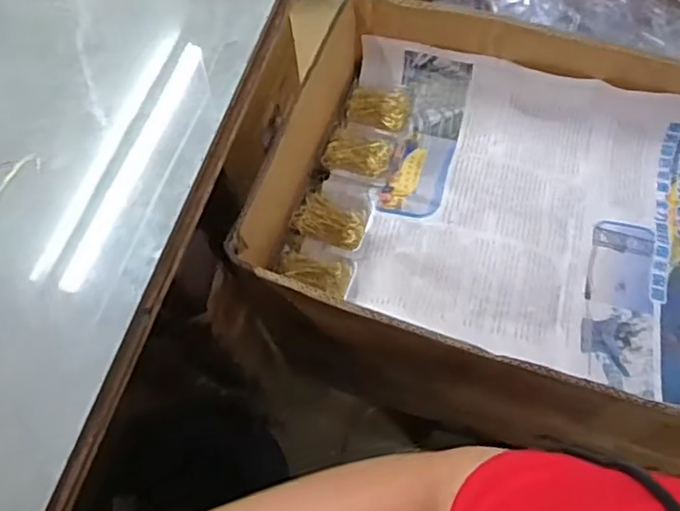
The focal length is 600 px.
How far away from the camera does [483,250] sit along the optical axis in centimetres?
61.4

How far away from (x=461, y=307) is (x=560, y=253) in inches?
4.78

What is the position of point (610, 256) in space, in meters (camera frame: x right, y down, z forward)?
(0.288, 0.000, 0.607)

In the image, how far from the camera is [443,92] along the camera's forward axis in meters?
0.70

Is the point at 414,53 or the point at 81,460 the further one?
the point at 414,53

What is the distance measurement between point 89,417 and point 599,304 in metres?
0.46

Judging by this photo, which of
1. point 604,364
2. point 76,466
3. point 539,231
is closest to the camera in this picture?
point 76,466

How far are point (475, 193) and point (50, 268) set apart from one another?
0.41 meters

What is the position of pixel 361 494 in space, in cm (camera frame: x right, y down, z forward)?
(1.5, 12.9, 34.8)

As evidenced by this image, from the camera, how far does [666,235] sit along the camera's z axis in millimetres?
609

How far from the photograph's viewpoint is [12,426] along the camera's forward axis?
0.39 meters

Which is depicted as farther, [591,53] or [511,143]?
[511,143]

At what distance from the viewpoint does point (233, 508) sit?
342mm

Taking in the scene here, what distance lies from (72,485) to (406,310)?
1.065ft

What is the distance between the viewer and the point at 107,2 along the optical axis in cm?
52.6

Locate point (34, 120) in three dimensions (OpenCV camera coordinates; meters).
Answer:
(-0.224, -0.105, 0.480)

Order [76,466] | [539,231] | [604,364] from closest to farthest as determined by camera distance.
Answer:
[76,466]
[604,364]
[539,231]

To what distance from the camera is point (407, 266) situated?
62.9 centimetres

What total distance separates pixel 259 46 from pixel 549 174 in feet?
1.16

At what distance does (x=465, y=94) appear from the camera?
2.269 feet

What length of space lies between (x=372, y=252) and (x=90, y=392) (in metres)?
0.31

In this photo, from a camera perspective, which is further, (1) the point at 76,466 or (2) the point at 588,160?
(2) the point at 588,160

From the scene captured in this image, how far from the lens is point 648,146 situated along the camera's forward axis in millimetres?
644
